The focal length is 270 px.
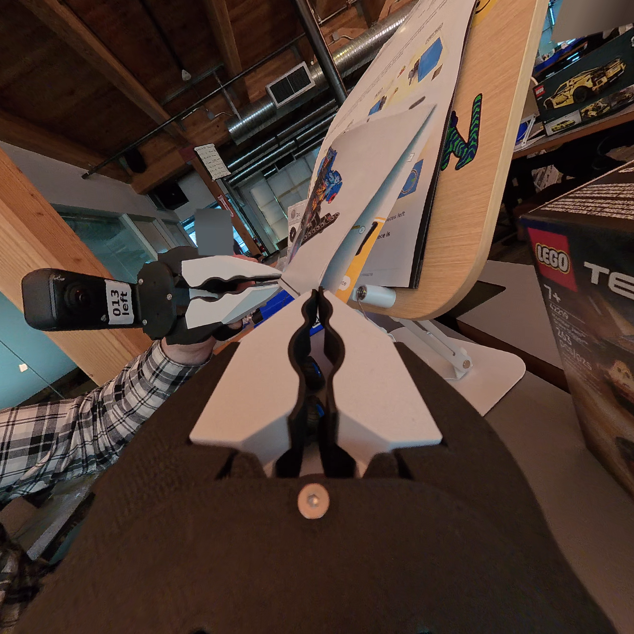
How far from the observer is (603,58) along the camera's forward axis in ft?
3.670

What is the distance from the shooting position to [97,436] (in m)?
0.385

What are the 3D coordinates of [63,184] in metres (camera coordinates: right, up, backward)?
(-2.951, 1.540, -3.097)

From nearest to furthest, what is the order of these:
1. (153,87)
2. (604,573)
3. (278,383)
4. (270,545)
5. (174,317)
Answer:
(270,545)
(278,383)
(604,573)
(174,317)
(153,87)

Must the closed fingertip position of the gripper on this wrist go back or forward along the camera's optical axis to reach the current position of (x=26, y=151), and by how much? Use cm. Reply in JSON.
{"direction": "forward", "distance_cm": 267.7}

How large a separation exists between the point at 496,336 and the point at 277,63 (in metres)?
5.881

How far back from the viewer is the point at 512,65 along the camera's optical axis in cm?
14.7

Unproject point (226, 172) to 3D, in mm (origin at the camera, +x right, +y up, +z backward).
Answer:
(-940, 1504, -2770)

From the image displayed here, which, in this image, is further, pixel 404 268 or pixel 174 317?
pixel 174 317

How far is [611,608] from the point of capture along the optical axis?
140mm

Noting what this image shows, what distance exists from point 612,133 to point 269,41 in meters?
4.733

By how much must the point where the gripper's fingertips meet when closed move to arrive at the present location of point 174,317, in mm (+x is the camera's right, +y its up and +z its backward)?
(-131, -16, -91)

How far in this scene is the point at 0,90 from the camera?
257.4cm

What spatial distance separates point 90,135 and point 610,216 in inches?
215.40

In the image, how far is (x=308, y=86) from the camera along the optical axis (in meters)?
4.029

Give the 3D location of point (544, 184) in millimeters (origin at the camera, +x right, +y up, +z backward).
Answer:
(1851, 1078, -2162)

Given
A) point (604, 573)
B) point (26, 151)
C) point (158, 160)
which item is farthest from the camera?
point (158, 160)

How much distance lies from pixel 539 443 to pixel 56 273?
1.294 feet

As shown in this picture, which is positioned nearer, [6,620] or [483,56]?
[483,56]

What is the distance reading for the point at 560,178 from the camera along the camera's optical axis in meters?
2.084

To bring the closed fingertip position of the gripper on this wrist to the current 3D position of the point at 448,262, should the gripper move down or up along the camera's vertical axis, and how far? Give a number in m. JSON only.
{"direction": "up", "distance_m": 0.020}

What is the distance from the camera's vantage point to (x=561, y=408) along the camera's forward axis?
23.5 centimetres

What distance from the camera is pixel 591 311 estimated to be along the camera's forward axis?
12.1 cm

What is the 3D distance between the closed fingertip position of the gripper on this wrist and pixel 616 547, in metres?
0.231

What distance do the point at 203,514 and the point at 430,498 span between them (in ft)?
0.137

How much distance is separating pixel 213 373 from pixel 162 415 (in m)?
0.017

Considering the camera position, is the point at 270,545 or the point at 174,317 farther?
the point at 174,317
